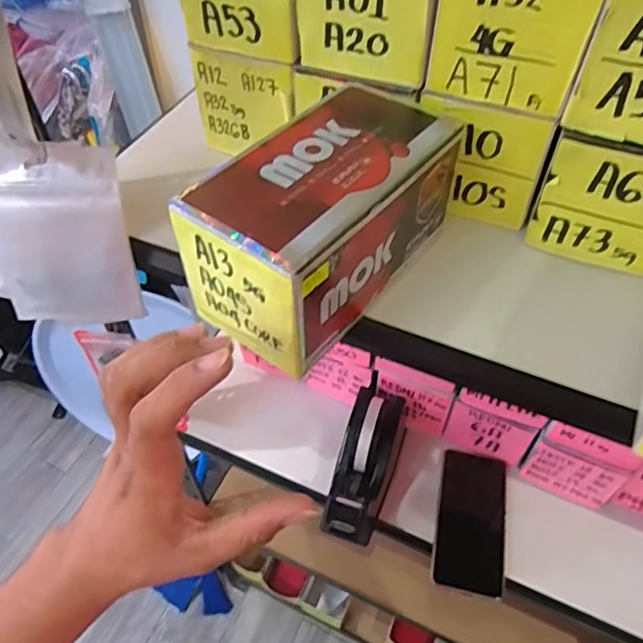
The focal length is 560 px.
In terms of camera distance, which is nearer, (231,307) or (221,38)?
(231,307)

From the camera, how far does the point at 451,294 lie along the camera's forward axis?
0.392 m

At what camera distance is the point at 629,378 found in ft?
1.108

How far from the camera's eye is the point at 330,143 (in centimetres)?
35.0

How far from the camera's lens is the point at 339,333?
366 mm

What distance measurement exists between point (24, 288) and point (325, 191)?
11.56 inches

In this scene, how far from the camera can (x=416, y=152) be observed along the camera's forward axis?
343mm

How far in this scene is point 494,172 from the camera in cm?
41.0

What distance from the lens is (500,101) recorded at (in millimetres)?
372

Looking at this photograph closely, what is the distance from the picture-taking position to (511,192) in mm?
417

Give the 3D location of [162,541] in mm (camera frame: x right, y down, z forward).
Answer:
(-80, 111, 280)

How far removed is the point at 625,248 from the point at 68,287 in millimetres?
436

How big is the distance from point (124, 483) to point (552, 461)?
0.501 m

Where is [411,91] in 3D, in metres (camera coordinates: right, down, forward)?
(0.064, -0.162, 0.393)

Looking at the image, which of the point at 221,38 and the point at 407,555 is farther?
the point at 407,555

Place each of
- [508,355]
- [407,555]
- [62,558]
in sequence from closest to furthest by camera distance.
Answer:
[62,558]
[508,355]
[407,555]

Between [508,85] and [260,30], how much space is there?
0.182m

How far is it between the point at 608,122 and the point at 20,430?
1719 millimetres

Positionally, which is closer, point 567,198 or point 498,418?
point 567,198

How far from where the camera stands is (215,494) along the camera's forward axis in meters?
1.037

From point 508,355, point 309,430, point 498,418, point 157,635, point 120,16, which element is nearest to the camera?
point 508,355

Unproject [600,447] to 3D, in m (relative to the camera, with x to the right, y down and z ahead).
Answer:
(0.288, 0.130, 0.576)

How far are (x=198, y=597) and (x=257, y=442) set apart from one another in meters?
0.827
